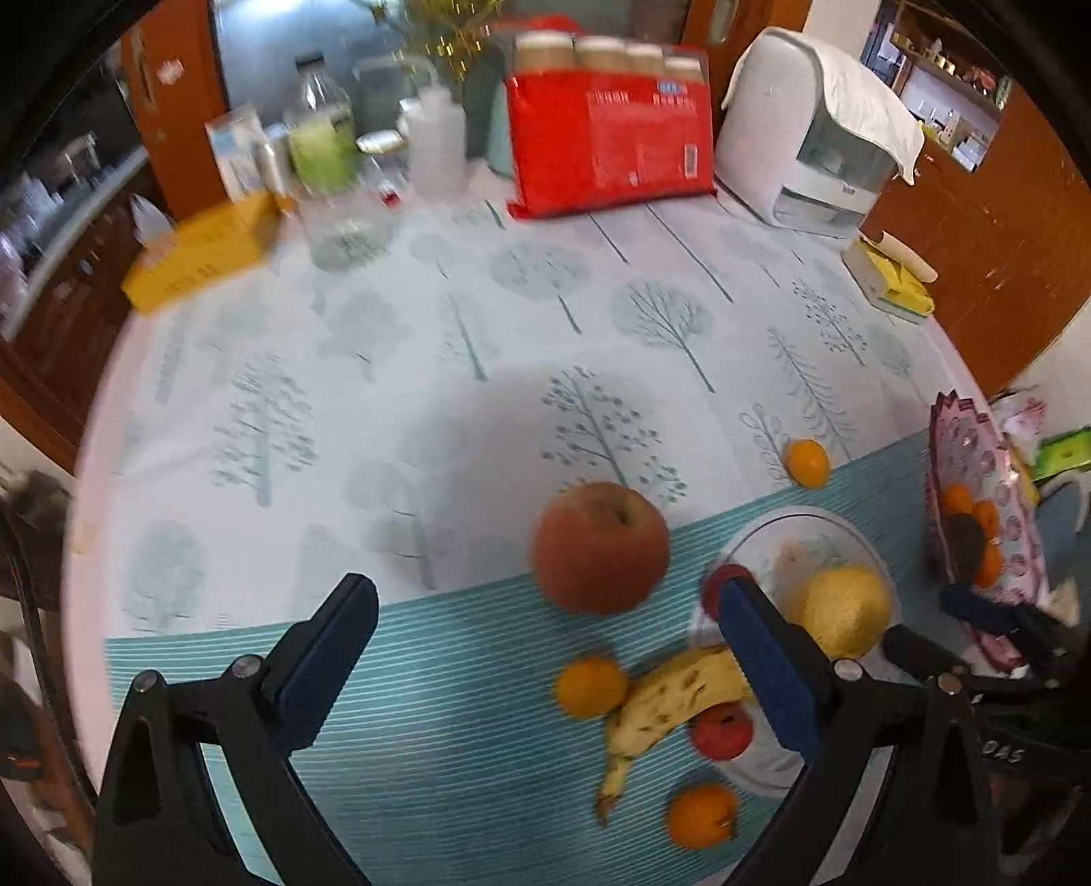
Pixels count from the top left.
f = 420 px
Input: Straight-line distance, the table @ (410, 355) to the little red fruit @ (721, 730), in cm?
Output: 30.4cm
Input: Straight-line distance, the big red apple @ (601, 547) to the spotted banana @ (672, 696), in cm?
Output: 8.5cm
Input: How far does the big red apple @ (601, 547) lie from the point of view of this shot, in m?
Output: 0.176m
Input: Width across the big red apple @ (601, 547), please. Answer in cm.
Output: 6.6cm
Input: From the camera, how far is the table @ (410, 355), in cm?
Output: 28.2cm
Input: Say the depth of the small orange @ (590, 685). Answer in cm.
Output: 17.3cm
